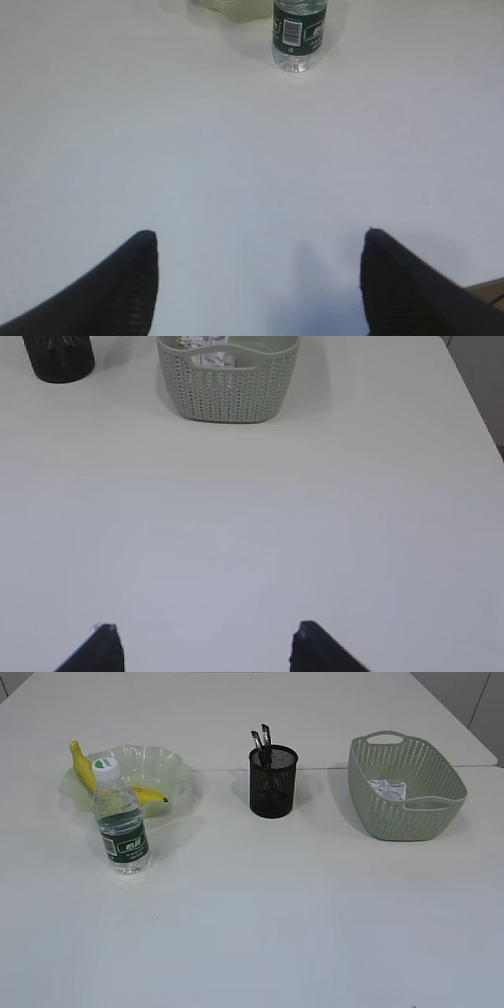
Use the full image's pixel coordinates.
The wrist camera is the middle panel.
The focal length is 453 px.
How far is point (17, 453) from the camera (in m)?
0.494
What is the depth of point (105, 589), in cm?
38.6
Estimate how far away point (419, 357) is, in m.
0.602
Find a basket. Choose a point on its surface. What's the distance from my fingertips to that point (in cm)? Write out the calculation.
Where the fingertips would meet: pixel (204, 636), depth ≈ 12.1 cm
Basket: pixel (228, 387), depth ≈ 47.5 cm
Ahead = object depth - fingertip depth = 47.5 - 12.1 = 35.4 cm
Right of the fingertips ≈ 2.1 cm
Down from the fingertips ≈ -18.5 cm
Straight-line distance = sqrt(ahead^2 + right^2 + down^2) = sqrt(35.4^2 + 2.1^2 + (-18.5)^2) = 40.0 cm
